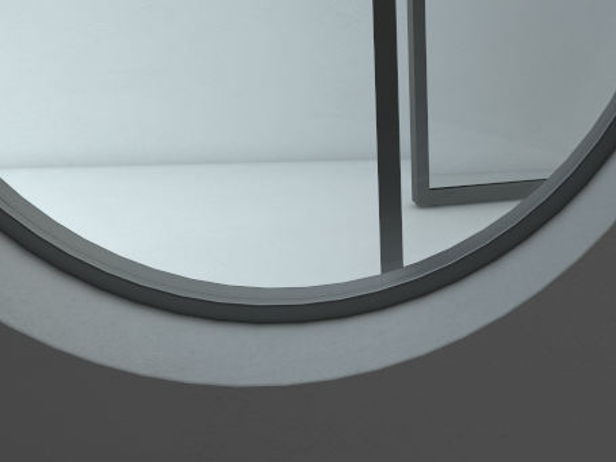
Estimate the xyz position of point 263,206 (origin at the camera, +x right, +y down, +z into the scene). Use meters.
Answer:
(-0.78, -0.44, 21.58)

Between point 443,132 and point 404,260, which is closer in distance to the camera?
point 404,260

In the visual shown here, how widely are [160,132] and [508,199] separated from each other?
18.3 m

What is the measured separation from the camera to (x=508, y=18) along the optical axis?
1871 inches

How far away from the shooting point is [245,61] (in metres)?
22.1

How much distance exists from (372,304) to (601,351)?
450mm

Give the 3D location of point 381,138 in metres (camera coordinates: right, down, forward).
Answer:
(1.20, -1.51, 19.76)

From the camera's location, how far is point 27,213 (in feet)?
63.3

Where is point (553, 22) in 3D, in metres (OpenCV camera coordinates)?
(9.85, -8.37, 47.23)

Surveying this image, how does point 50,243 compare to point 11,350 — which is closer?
point 11,350

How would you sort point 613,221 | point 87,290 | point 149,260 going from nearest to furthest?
point 613,221
point 87,290
point 149,260

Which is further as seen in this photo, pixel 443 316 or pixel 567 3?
pixel 567 3

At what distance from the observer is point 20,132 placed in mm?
21932

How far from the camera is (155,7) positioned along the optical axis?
2191cm

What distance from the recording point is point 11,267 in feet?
6.87

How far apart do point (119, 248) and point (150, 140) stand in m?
2.30

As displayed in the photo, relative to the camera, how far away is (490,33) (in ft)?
157

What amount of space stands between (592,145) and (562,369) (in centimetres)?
41

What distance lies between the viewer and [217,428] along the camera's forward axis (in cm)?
195

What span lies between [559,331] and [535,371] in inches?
3.0

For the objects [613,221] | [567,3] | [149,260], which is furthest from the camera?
[567,3]

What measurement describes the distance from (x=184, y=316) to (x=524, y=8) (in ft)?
154

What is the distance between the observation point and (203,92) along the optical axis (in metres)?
22.2
